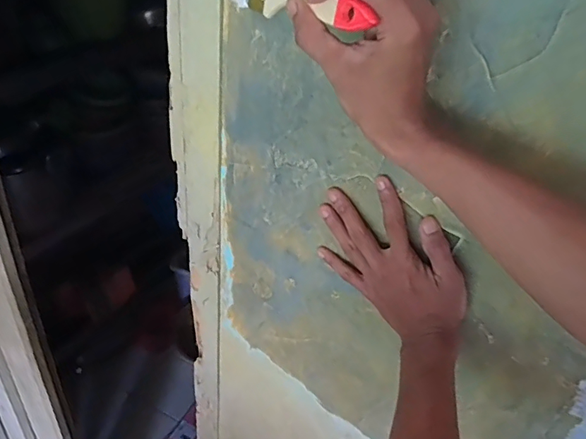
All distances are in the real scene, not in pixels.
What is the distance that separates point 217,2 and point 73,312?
2.047 meters

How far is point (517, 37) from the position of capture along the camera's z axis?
34.6 cm

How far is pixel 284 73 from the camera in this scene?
43.1cm

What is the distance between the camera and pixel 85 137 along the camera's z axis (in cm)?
181.0

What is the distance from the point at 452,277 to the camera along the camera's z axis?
43.4 centimetres

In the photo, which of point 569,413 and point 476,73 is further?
point 569,413

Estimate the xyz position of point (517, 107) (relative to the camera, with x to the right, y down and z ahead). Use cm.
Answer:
(17.1, -8.6, 36.8)

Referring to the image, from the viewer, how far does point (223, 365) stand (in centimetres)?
69.6

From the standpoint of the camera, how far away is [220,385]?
0.719 meters

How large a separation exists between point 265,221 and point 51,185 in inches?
58.65

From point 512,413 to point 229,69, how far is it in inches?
18.34

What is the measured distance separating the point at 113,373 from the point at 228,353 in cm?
178.2

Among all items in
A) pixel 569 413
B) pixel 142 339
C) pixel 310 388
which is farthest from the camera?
pixel 142 339

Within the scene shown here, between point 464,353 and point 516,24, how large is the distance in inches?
12.56

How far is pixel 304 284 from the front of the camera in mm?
544

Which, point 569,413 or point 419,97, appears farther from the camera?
point 569,413

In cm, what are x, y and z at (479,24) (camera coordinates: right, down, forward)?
(13.6, -14.4, 35.3)

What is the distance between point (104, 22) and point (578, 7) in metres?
1.848

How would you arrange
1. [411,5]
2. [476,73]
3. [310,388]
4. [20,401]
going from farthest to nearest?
[20,401] > [310,388] > [476,73] > [411,5]

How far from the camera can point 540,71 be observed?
0.351m

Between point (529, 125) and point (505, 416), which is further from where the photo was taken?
point (505, 416)

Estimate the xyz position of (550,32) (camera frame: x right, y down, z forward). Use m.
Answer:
(0.179, -0.131, 0.337)

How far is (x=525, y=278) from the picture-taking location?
328mm
